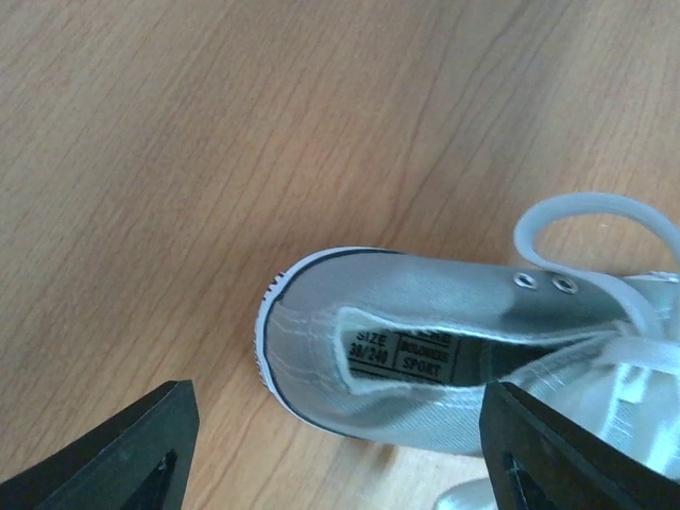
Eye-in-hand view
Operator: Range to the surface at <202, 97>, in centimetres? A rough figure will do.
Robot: I'd say 16 cm.
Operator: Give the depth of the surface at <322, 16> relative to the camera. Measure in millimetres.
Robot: Looks like 174 mm.
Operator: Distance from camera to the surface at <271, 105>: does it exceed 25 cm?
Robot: nope
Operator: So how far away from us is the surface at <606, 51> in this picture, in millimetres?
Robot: Roughly 214 mm.
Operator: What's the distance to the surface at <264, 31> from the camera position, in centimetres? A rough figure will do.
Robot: I'd estimate 17 cm.
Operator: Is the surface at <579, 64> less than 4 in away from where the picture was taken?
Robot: nope
